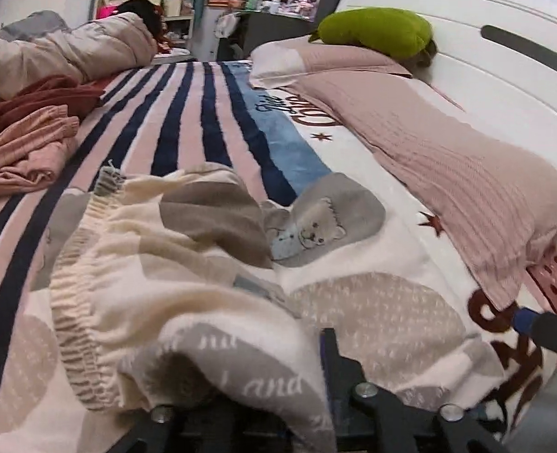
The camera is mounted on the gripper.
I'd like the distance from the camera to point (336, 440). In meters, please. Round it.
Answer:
0.06 meters.
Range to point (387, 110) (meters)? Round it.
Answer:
0.46 meters.
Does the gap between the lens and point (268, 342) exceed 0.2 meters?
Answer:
No.
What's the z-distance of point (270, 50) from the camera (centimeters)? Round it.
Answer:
88 centimeters.
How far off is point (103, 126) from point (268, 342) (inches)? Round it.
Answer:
20 inches.
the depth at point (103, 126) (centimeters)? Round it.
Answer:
41 centimeters.
